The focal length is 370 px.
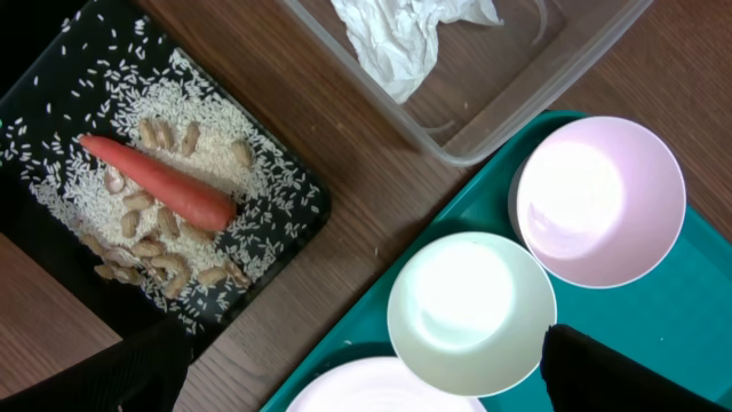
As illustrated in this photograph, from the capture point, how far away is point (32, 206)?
0.299m

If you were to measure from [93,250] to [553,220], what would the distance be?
14.58 inches

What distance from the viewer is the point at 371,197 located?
304mm

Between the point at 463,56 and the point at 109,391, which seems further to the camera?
the point at 463,56

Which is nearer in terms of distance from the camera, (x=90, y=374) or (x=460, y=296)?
(x=90, y=374)

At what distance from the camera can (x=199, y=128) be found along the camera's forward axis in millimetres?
293

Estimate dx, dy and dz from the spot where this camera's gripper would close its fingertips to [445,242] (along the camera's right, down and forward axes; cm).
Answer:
(5.7, -0.9, 17.0)

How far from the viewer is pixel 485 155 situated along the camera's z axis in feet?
0.674

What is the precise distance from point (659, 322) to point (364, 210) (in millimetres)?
264

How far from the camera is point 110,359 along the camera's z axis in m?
0.069

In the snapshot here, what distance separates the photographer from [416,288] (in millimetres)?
292

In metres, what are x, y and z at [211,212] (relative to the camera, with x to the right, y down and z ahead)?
(-0.117, 0.004, 0.277)

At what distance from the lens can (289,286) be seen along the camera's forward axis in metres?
0.309

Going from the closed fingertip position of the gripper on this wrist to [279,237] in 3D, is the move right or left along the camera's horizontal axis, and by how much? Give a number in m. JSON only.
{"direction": "left", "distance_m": 0.070}

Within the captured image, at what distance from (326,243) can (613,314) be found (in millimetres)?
247

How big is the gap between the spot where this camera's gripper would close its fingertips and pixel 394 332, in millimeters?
182

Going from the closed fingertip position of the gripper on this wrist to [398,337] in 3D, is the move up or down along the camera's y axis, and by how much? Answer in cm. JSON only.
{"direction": "down", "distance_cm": 6.1}

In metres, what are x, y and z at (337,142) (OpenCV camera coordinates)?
(-0.024, -0.052, 0.301)

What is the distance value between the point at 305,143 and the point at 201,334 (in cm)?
18.1

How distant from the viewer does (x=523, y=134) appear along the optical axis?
0.289 m

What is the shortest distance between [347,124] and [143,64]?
0.550 ft

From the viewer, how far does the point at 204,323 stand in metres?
0.309

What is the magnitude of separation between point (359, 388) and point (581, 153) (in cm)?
25.8

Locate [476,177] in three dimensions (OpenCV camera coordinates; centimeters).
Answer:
(8.5, -2.3, 29.1)
